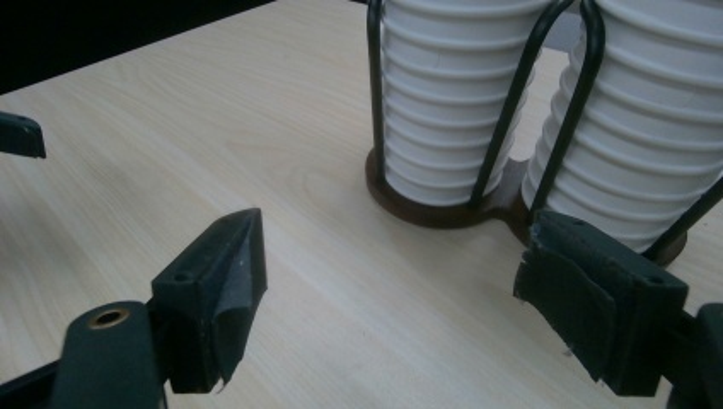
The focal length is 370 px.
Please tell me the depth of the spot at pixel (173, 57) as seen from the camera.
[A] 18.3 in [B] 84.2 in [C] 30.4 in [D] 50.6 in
[A]
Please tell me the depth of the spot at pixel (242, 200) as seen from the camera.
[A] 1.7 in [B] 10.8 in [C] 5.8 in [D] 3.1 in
[B]
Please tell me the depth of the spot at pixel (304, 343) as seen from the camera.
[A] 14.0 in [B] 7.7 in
[B]
